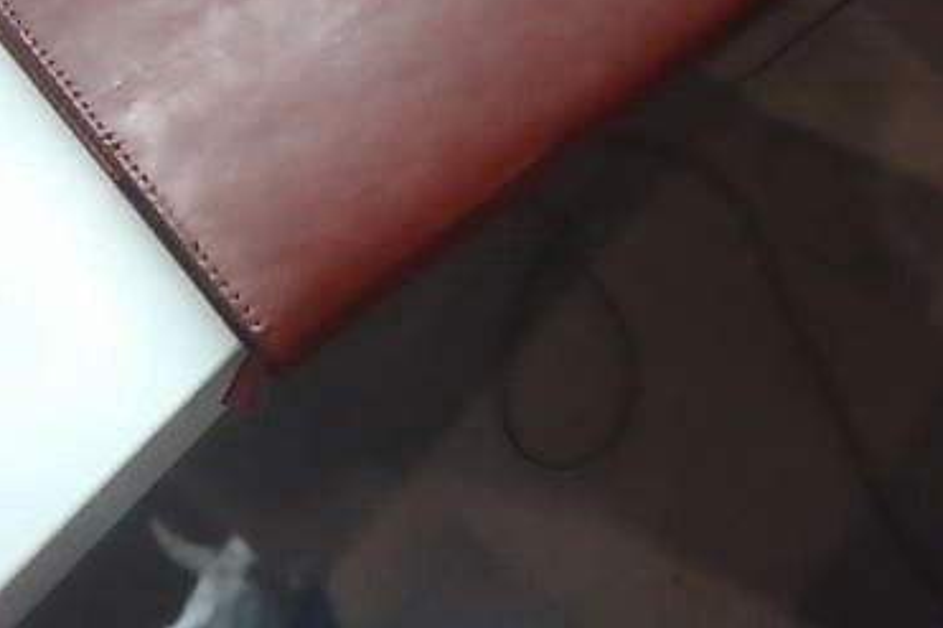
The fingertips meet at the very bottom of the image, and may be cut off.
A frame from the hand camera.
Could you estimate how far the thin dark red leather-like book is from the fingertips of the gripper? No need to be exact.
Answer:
221 mm.
